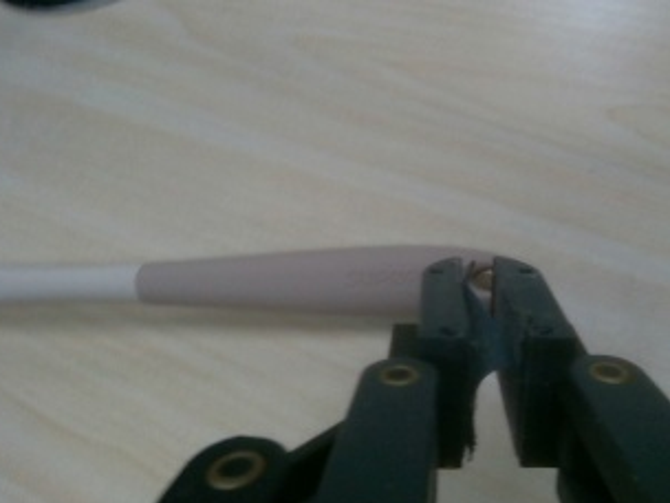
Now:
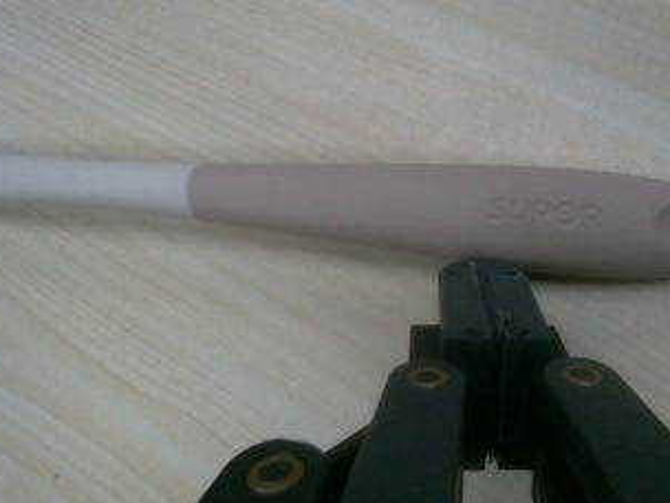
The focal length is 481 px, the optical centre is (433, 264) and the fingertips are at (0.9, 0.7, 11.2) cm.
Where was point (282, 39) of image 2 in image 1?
[224, 174]
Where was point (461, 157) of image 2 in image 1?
[344, 241]
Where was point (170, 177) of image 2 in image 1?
[123, 274]
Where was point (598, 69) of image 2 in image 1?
[428, 179]
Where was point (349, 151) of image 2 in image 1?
[265, 242]
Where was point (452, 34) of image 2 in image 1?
[338, 165]
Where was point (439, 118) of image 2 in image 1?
[329, 217]
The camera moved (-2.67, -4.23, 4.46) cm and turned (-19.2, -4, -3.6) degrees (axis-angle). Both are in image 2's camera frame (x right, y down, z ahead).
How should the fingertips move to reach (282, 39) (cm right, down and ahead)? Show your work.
Match in image 1: (224, 174)
Lens distortion: small
With the camera's turn undone = (224, 174) rotated by (19.2, 4, 3.6) degrees = (250, -20)
Disparity in y = -20 - 39 = -59 px
Pixels from centre = -20 - 264 = -284 px
Depth = (focal length · move down - pixels from centre · move ahead) / disparity = (481 · (-4.23) - (-284) · 4.46) / (-59) = (-2034.63 - (-1266.64)) / (-59) = -767.99 / (-59) = 13.0 cm
Right of the camera = (x - centre x) · depth / focal length = (282 - 433) · 13.0 / 481 = -4.1 cm
Down from the camera = (y - centre y) · depth / focal length = (39 - 264) · 13.0 / 481 = -6.1 cm
From the fingertips = (right, down, depth) - fingertips = (-4.1, -6.1, 13.0) - (0.9, 0.7, 11.2) = (-5.0, -6.8, 1.8) cm
Is that point where the fingertips would close? no
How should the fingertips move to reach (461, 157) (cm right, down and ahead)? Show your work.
Match in image 1: (344, 241)
Lens distortion: small
With the camera's turn undone = (344, 241) rotated by (19.2, 4, 3.6) degrees = (380, 66)
Disparity in y = 66 - 157 = -91 px
Pixels from centre = 66 - 264 = -198 px
Depth = (focal length · move down - pixels from centre · move ahead) / disparity = (481 · (-4.23) - (-198) · 4.46) / (-91) = (-2034.63 - (-883.08)) / (-91) = -1151.55 / (-91) = 12.7 cm
Right of the camera = (x - centre x) · depth / focal length = (461 - 433) · 12.7 / 481 = 0.7 cm
Down from the camera = (y - centre y) · depth / focal length = (157 - 264) · 12.7 / 481 = -2.8 cm
From the fingertips = (right, down, depth) - fingertips = (0.7, -2.8, 12.7) - (0.9, 0.7, 11.2) = (-0.2, -3.5, 1.5) cm
Is that point where the fingertips would close? no
